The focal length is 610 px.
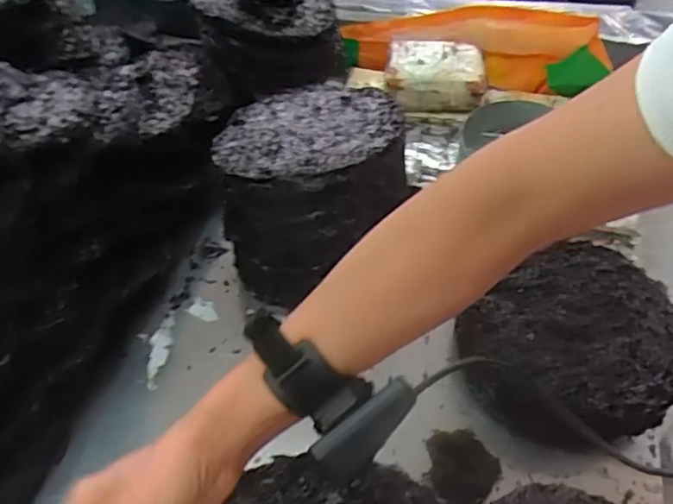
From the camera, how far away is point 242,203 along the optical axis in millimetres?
618

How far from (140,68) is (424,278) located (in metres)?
0.596

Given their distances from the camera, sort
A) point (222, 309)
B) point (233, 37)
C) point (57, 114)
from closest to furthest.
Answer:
point (57, 114), point (222, 309), point (233, 37)

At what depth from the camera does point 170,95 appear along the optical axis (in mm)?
750

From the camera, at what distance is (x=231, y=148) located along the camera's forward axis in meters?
0.640

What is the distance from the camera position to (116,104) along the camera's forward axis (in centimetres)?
66.3

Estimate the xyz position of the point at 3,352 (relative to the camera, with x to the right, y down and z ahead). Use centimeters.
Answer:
(-27.9, 8.4, 51.0)

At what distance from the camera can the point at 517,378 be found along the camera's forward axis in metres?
0.558

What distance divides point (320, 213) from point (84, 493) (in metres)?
0.332

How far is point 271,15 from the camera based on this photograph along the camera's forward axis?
0.830 m

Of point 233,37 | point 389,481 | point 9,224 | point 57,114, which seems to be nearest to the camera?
point 389,481

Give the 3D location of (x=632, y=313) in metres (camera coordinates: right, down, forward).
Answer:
(0.295, 0.061, 0.607)

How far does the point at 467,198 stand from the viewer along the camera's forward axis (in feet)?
1.005

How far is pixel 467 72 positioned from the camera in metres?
0.876

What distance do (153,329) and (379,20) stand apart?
0.640m

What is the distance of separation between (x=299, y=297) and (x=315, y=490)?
27.3cm

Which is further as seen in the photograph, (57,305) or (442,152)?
(442,152)

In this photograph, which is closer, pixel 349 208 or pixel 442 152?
pixel 349 208

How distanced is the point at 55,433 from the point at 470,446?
1.282ft

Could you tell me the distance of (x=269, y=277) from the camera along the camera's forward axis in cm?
67.2

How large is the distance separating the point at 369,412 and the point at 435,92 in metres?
0.628

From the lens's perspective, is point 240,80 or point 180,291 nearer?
point 180,291

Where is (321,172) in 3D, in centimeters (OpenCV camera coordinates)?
(-1.4, -7.5, 57.2)
